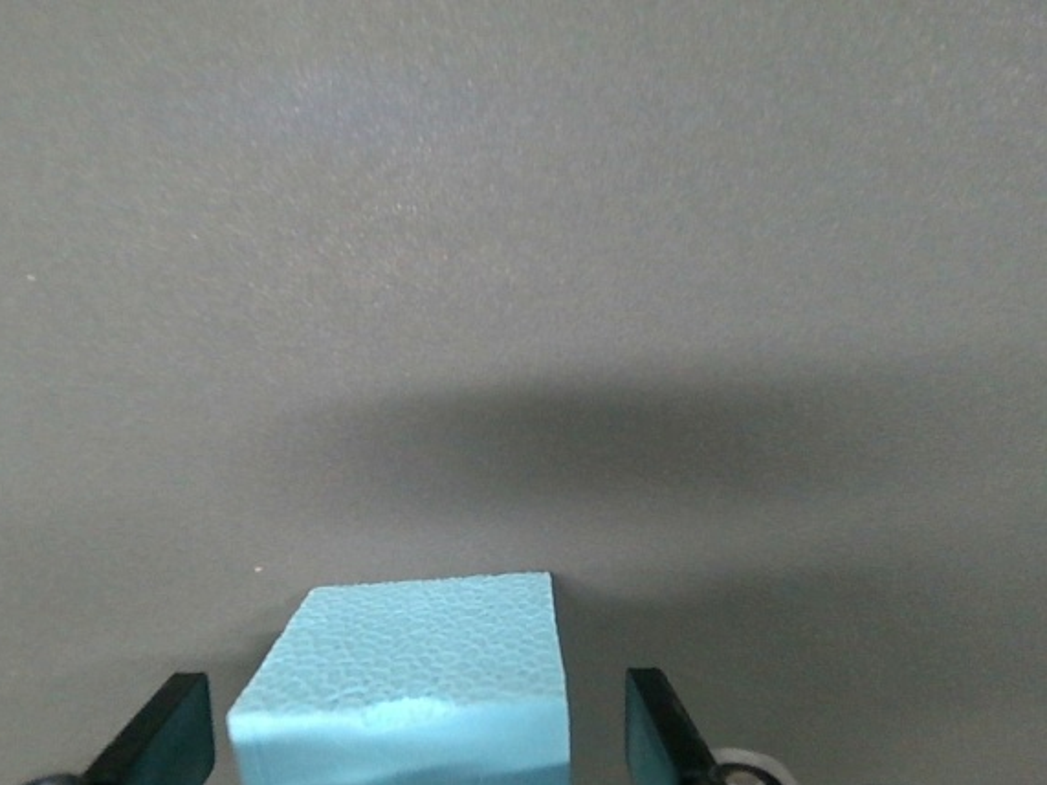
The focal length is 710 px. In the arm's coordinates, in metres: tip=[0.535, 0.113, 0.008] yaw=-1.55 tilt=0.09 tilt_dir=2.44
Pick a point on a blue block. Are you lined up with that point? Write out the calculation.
Blue block: at (400, 729)
Going straight down, the gripper lands at: (421, 716)
Error right in the picture ~ 0.004 m
Error up in the picture ~ 0.025 m
Picture right, in the arm's axes = (cos(yaw), sin(yaw)) = (cos(-1.55), sin(-1.55)) = (0.021, -1.000)
Picture up, in the arm's axes = (-sin(yaw), cos(yaw)) = (1.000, 0.021)
Move = error right * picture right + error up * picture up = 0.004 * (0.021, -1.000) + 0.025 * (1.000, 0.021) = (0.025, -0.003) m
Goal = tip + move = (0.535, 0.113) + (0.025, -0.003) = (0.560, 0.110) m
Distance to move = sqrt(0.025**2 + (-0.003)**2) = 0.025 m
Lined up (within 0.02 m)? 0.025 >= 0.02, so no
